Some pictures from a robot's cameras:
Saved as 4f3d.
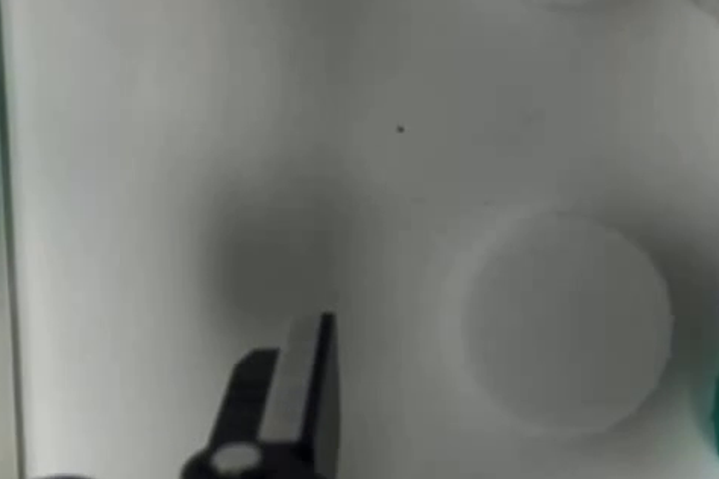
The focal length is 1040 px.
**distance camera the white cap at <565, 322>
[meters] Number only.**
0.185

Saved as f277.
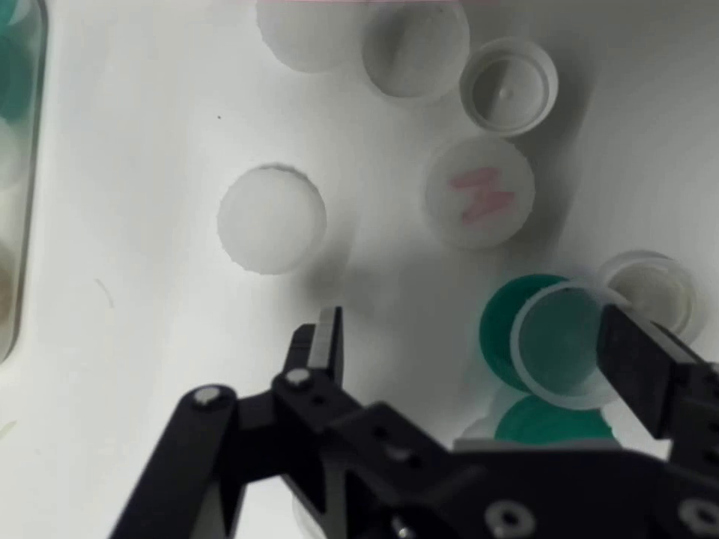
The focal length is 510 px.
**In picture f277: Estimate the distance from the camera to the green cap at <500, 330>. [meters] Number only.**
0.178

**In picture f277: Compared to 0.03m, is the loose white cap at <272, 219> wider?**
yes

